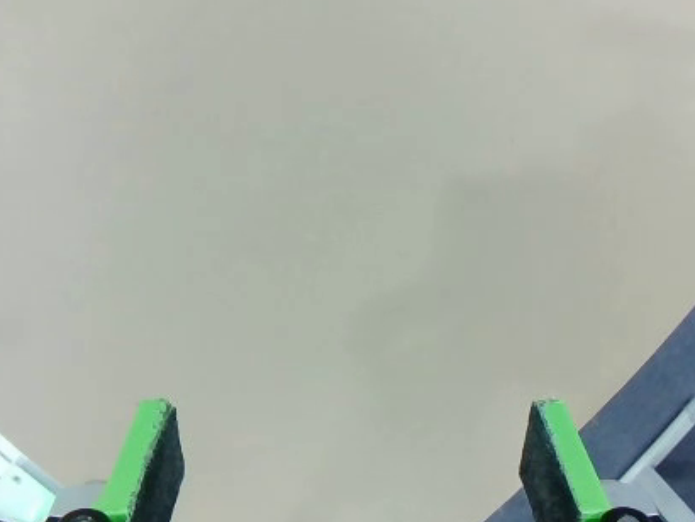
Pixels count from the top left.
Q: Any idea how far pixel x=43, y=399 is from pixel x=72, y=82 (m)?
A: 0.217 meters
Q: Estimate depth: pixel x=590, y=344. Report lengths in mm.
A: 408 millimeters
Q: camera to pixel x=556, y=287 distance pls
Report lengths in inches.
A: 15.6 inches
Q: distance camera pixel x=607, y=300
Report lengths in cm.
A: 40.2 centimeters
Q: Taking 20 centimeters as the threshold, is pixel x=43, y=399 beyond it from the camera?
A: Yes
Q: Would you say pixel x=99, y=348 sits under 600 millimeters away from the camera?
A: Yes
